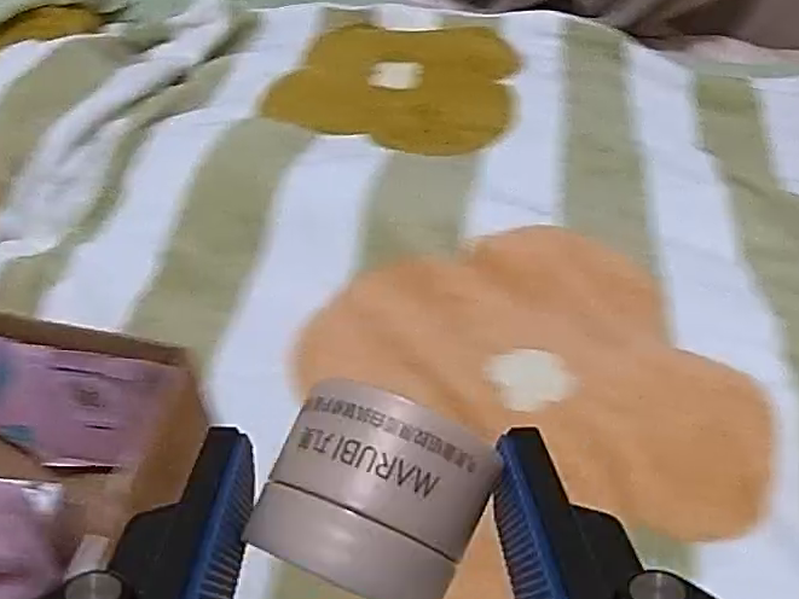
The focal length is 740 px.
With the cardboard box at pixel (150,454) as the goal, is the required motion of the beige round jar to the left or to the right in the image? -> left
If the beige round jar is the reference, is the cardboard box at pixel (150,454) farther from the camera or closer? -> farther
Is the beige round jar broader than 0.017 m? Return a boolean. -> true
